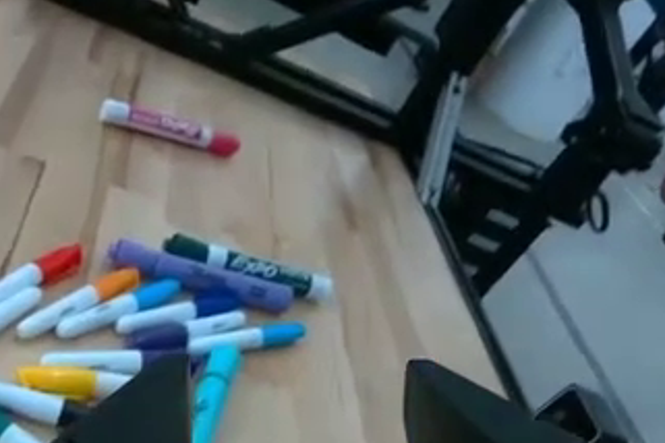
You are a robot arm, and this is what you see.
* **sideways offset of the orange marker at pixel (119, 282) from fingertips:** Left: 8.3 centimeters
* **sideways offset of the green marker at pixel (311, 284) from fingertips:** Right: 3.4 centimeters
* **fingertips to the green marker at pixel (311, 284) along approach axis:** 33.6 centimeters
* **the orange marker at pixel (119, 282) offset from the fingertips along pointing direction:** 25.9 centimeters
